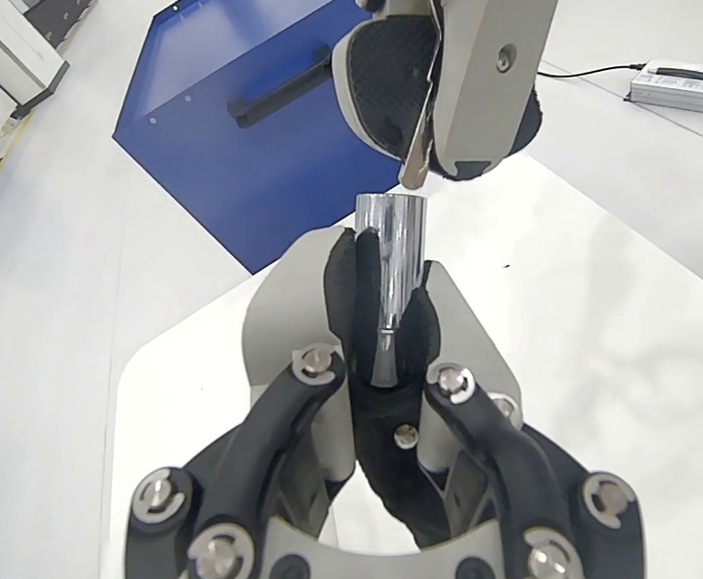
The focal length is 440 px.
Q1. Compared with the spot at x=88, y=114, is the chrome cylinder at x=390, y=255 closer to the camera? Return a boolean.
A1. true

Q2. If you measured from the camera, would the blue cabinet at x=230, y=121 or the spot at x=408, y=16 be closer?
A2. the spot at x=408, y=16

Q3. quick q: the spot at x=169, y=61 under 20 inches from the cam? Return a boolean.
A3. false

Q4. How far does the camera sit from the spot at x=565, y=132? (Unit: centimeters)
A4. ~134.4 centimeters

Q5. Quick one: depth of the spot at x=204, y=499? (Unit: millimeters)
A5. ~70 millimeters

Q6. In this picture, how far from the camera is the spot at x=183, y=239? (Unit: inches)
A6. ~77.5 inches

